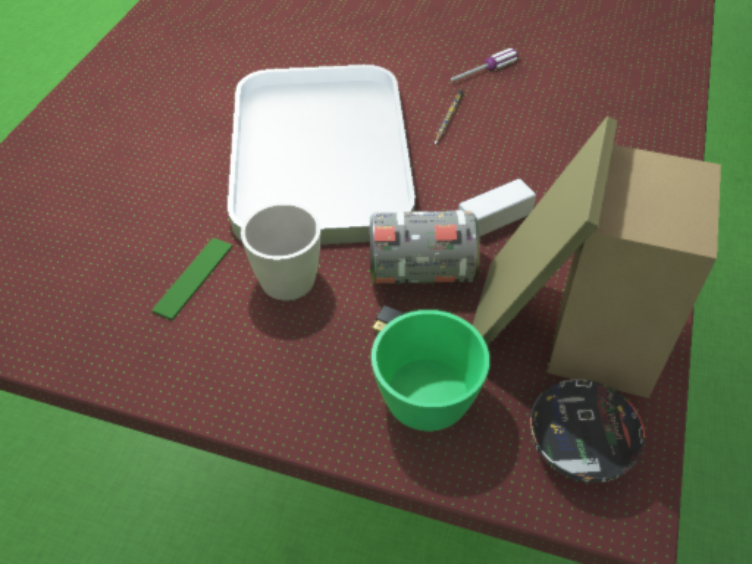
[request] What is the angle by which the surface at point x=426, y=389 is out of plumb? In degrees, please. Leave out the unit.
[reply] 90
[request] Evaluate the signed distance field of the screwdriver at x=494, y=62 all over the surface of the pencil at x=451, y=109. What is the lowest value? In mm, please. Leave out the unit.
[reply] 18
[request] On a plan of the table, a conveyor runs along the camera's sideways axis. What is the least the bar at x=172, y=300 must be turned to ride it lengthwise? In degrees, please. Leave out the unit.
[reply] 64
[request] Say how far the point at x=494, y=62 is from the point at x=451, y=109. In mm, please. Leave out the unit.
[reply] 113
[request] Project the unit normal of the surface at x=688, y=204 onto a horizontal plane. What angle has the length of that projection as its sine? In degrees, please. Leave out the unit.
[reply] 0
